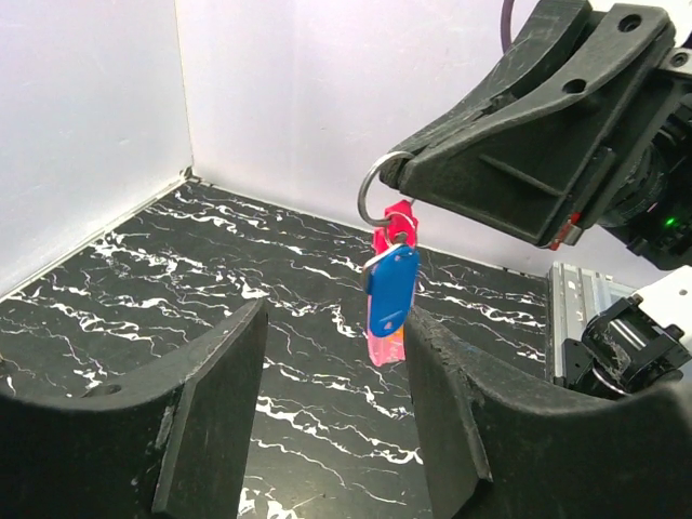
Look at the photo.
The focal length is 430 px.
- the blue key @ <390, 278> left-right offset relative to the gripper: Right 2 cm
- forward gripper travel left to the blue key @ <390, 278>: 2 cm
